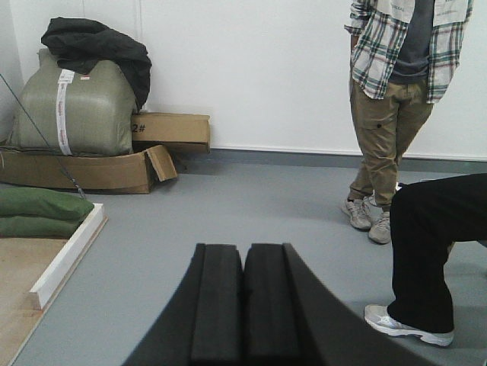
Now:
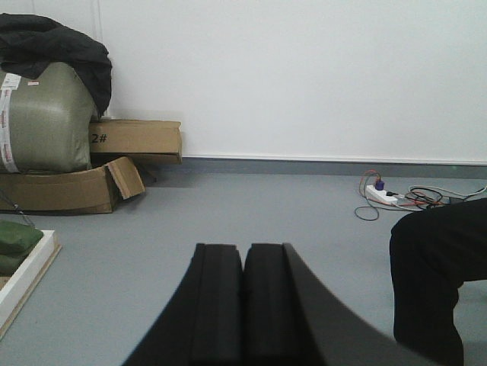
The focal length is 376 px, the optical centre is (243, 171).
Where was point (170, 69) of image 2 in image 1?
[202, 68]
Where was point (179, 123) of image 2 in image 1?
[208, 117]
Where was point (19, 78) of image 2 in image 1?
[73, 73]
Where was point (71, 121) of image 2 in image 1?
[117, 112]
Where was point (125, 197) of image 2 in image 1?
[161, 179]
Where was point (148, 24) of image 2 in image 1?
[183, 27]
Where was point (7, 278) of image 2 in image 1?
[65, 240]
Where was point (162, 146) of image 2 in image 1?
[193, 136]
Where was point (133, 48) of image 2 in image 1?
[169, 49]
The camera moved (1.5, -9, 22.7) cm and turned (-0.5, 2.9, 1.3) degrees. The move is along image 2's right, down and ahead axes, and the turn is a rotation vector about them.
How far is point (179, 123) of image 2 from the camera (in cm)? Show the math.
Same point in image 1: (208, 117)
Lens distortion: small
Corrected for the turn = (208, 117) rotated by (0.5, -2.9, -1.3) degrees = (187, 114)
Parallax in y = 114 − 123 = -9 px, too small to triangulate
Depth by eye ≈ 227.8 cm
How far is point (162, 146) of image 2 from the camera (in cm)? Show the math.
Same point in image 1: (193, 136)
Lens distortion: small
Corrected for the turn = (193, 136) rotated by (0.5, -2.9, -1.3) degrees = (173, 134)
Parallax in y = 134 − 146 = -12 px
Pixels from centre = 134 − 171 = -37 px
Depth = (focal length × move down − pixels from centre × move ahead) / parallax = (376 × (-9) − (-37) × 22.7) / (-12) = (-3384 − (-839.9)) / (-12) = -2544.1 / (-12) = 212.0 cm
